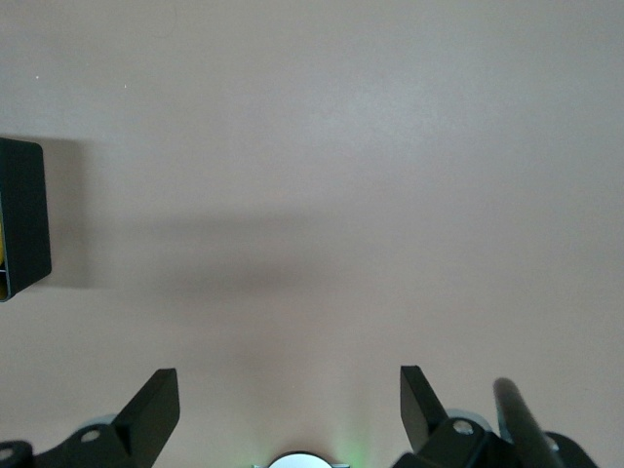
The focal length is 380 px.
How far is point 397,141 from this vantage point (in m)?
0.594

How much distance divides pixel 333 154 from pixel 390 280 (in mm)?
231

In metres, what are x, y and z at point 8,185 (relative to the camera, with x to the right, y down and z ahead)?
(-0.424, -0.069, 0.517)

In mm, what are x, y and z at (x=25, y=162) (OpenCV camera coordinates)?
(-430, -109, 556)

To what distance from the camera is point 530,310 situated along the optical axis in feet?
2.118

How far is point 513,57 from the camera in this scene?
565 millimetres

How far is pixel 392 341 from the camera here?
0.664m

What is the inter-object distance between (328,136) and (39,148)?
0.459 m

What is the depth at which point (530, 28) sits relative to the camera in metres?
0.556

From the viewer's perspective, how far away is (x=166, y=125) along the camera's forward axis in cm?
59.8

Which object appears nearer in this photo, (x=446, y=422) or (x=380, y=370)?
(x=446, y=422)

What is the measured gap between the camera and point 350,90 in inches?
22.84

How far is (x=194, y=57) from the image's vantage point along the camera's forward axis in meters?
0.576

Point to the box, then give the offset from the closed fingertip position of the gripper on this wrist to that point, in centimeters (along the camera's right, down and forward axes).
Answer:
(19, 219), offset (-42.1, -8.3, 38.5)

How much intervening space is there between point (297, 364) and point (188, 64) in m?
0.531

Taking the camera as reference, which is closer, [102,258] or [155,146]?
[155,146]

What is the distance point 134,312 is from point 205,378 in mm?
176

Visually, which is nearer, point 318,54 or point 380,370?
point 318,54
